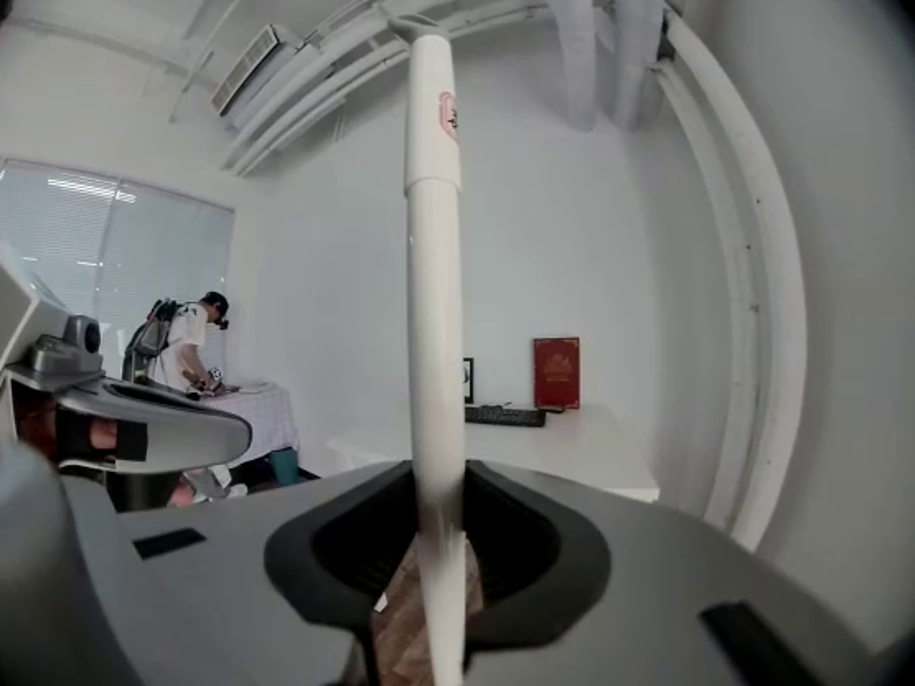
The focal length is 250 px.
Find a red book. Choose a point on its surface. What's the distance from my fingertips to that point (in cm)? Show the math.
Where the fingertips would meet: pixel (430, 459), depth ≈ 10.7 cm
Red book: pixel (554, 355), depth ≈ 90.4 cm
Forward = object depth - fingertip depth = 90.4 - 10.7 = 79.7 cm
Right of the fingertips ≈ 42.0 cm
Down from the fingertips ≈ -0.1 cm
Distance = sqrt(forward^2 + right^2 + down^2) = sqrt(79.7^2 + 42.0^2 + (-0.1)^2) = 90.1 cm
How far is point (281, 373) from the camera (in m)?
1.730
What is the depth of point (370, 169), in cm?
134.1
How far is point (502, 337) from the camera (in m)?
1.030
